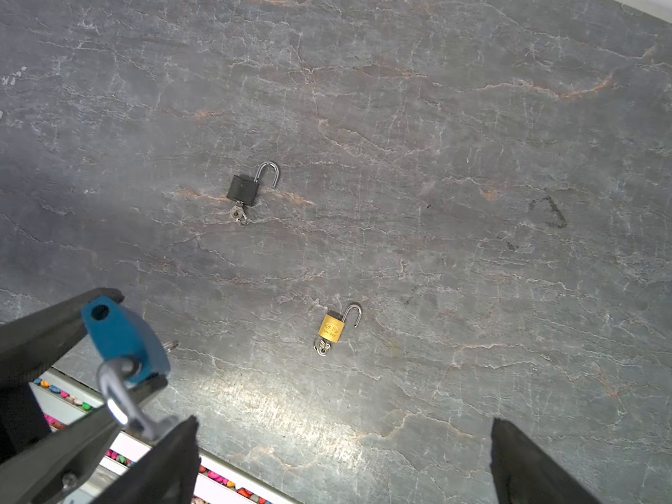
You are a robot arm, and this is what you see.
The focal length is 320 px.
The camera sees the brass padlock @ (331,328) at a depth of 0.368 m.
In the left-right direction, the brass padlock @ (331,328) is displaced from the claw by 0.012 m to the left.
